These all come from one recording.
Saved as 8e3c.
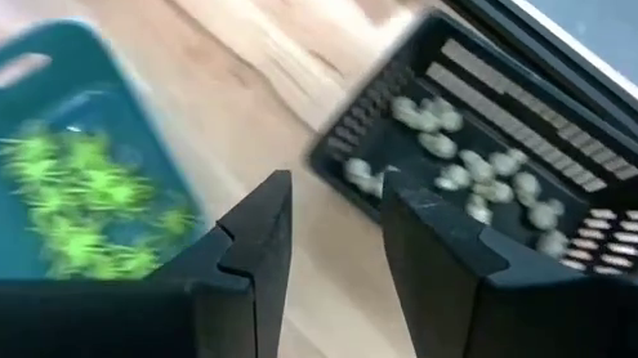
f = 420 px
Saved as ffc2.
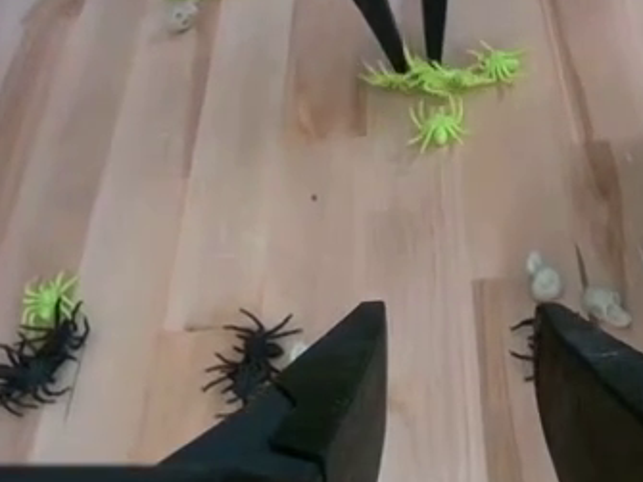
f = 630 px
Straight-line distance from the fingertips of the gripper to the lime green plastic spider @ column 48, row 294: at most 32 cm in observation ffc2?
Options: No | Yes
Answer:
Yes
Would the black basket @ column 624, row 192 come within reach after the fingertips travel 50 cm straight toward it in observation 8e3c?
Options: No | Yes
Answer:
Yes
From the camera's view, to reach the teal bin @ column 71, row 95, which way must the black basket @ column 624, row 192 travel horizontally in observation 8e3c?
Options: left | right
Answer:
left
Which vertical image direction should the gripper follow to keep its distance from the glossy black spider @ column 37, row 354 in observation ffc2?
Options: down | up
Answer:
up
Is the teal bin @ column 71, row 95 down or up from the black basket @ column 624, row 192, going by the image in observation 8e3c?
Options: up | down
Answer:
up
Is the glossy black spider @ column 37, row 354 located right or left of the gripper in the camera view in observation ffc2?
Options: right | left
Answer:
left
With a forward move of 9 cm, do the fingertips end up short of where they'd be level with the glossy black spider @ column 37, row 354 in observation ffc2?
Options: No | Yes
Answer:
Yes
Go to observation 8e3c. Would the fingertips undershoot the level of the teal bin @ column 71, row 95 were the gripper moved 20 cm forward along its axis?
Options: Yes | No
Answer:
No
